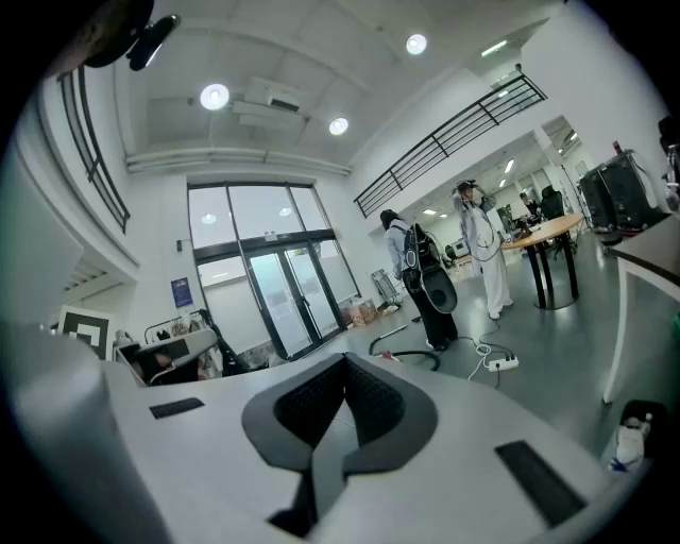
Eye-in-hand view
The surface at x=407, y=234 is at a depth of 1.5 m.
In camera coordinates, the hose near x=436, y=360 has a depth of 1.3 m.
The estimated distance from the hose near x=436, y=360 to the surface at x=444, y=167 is 4.4 m.
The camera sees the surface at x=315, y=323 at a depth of 3.6 m.
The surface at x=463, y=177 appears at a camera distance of 3.3 m.
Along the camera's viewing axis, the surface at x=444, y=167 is 3.2 m out.
